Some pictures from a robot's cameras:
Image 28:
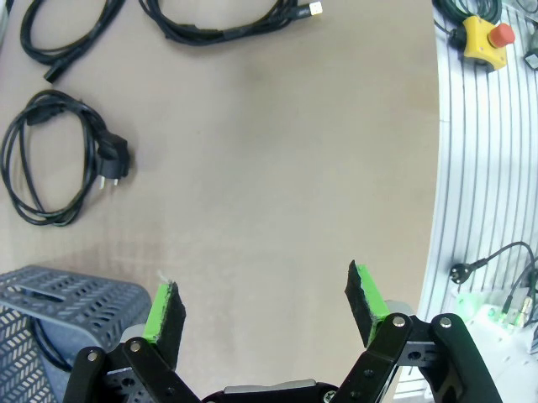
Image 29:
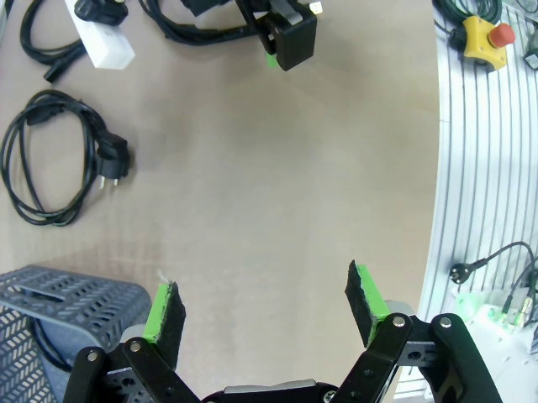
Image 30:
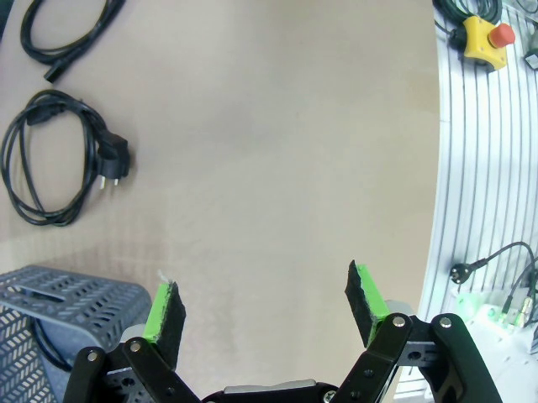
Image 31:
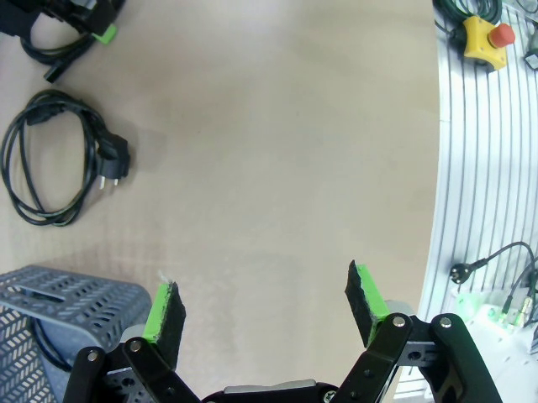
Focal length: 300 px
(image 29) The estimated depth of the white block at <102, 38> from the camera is 133 millimeters.
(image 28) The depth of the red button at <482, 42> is 360 millimeters.
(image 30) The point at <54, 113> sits 282 millimeters from the camera.
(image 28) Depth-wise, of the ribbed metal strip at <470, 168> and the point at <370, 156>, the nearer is the point at <370, 156>.
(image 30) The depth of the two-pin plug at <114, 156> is 263 millimeters.
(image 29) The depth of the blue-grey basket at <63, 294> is 243 millimeters.
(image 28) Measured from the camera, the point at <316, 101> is 290 millimeters away.
